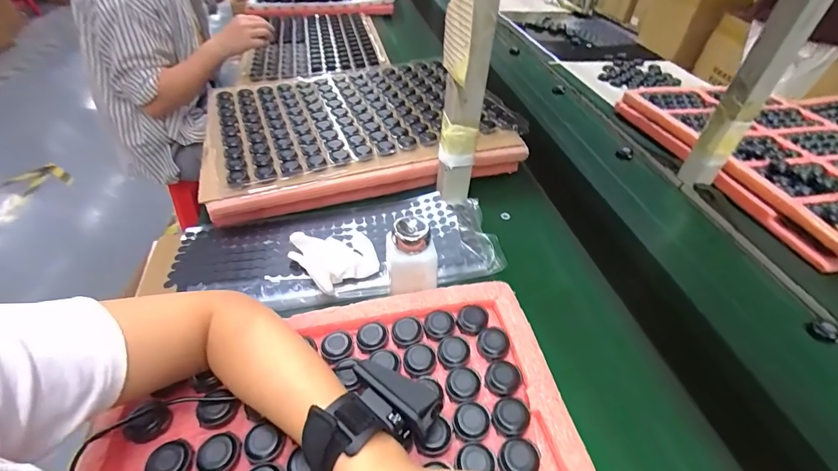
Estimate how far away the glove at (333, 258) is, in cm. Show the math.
Opposite edges: (288, 257), (378, 257)
Real size: about 11.4 cm
Size in the image = 378 - 288 = 90 px
Focal length: about 400 px
Depth = focal length * real size / size in the image = 400 * 11.4 / 90 = 50.7 cm
